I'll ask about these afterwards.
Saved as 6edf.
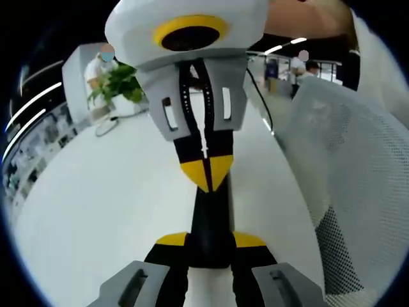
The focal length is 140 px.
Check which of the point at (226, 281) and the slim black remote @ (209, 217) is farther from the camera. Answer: The slim black remote @ (209, 217)
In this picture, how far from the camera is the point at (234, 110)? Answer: 0.097 meters
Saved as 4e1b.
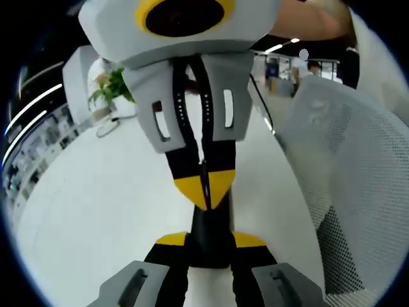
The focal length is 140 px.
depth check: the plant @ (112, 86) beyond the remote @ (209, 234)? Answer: Yes
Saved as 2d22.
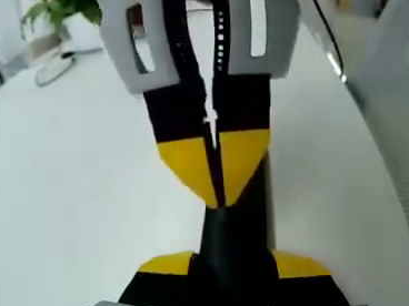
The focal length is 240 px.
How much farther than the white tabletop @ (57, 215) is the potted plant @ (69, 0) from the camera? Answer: 0.256 meters
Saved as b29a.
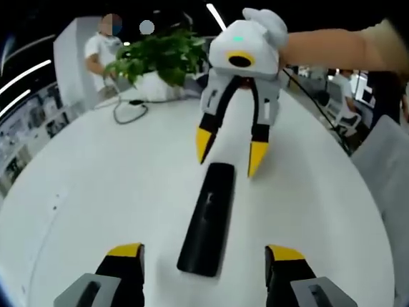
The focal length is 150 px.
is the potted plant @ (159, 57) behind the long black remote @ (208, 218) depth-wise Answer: Yes
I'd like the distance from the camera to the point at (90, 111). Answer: 0.740 meters
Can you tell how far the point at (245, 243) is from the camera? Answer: 0.135 meters
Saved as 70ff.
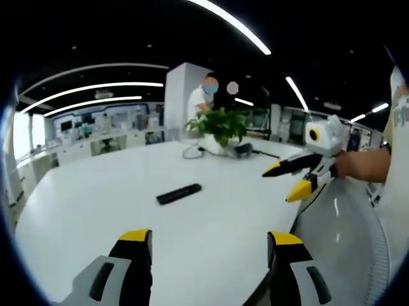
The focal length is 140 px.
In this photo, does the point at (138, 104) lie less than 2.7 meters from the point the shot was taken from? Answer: No
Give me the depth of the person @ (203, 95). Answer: 1.580 meters
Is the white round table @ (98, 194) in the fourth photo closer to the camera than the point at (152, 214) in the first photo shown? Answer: No
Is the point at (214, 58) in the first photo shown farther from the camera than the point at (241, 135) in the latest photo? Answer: No
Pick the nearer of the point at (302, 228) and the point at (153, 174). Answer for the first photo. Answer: The point at (302, 228)
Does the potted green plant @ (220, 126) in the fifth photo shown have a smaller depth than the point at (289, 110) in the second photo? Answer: No
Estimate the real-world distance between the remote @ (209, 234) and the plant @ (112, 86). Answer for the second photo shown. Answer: 0.663 meters
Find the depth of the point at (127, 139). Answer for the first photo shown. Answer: 0.334 meters
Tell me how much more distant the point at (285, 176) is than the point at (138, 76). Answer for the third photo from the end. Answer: 0.083 meters
